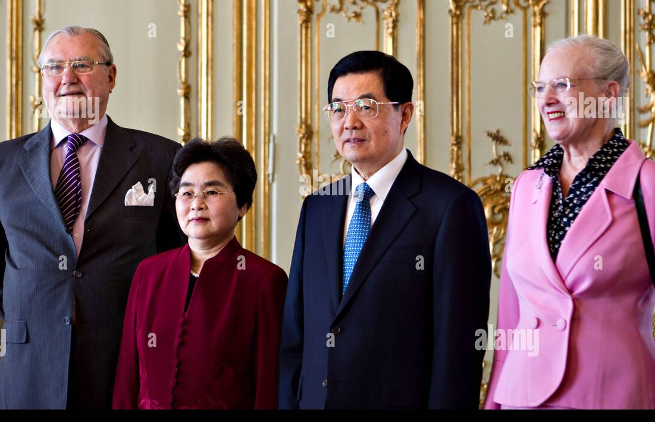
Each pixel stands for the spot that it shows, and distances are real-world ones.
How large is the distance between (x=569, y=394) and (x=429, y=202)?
55 cm

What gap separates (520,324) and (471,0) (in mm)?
3006

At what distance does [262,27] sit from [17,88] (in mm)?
1352

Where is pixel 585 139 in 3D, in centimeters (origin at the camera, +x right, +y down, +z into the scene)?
(61, -17, 199)

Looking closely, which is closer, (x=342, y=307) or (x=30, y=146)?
(x=342, y=307)

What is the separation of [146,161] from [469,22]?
2672 mm

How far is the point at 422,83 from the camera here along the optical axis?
182 inches

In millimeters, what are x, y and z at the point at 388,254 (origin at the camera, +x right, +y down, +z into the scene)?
(146, 104, 2028)

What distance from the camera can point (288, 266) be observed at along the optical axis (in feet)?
15.1

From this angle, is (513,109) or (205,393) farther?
(513,109)

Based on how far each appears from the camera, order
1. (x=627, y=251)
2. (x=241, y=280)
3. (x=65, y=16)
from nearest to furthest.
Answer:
1. (x=627, y=251)
2. (x=241, y=280)
3. (x=65, y=16)

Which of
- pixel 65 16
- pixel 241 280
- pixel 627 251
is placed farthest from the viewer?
pixel 65 16

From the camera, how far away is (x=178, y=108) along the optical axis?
459 cm

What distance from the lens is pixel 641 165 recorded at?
191 centimetres

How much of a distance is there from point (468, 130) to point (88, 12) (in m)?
2.16

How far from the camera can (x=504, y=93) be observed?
183 inches

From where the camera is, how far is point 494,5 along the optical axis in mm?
4667

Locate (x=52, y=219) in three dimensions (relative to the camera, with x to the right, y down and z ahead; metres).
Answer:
(-0.77, 0.03, 2.37)

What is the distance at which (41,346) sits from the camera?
2344mm

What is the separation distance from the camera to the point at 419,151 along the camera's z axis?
4.64m

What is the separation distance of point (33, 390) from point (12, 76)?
2.64 metres

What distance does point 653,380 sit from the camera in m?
1.84

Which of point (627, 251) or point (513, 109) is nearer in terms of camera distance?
point (627, 251)
